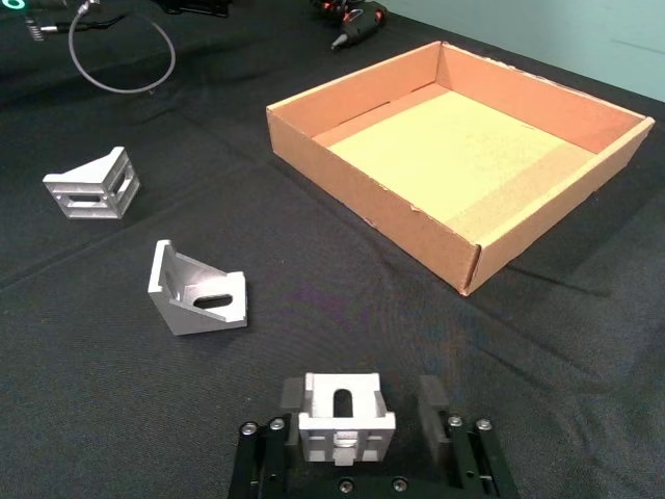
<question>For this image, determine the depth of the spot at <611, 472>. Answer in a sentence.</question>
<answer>From where the picture was taken, the spot at <611, 472> is about 17.2cm away.</answer>
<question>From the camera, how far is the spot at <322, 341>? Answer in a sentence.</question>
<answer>From where the picture was taken, the spot at <322, 341> is about 21.7cm away.</answer>
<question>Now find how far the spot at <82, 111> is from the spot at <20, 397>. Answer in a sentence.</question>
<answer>The spot at <20, 397> and the spot at <82, 111> sit about 30.1cm from each other.</answer>
